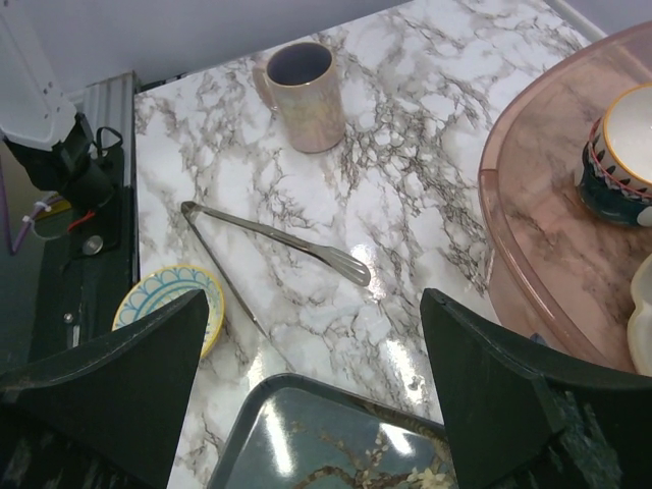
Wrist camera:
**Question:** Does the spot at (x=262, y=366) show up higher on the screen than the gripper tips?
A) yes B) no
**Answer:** B) no

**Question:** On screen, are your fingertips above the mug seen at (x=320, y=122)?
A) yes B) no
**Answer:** B) no

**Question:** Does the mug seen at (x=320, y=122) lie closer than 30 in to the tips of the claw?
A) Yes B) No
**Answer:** A) Yes

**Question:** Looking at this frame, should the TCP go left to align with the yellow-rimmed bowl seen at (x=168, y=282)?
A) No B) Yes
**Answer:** B) Yes

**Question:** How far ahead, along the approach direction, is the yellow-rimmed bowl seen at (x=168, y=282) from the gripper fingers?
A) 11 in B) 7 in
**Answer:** B) 7 in

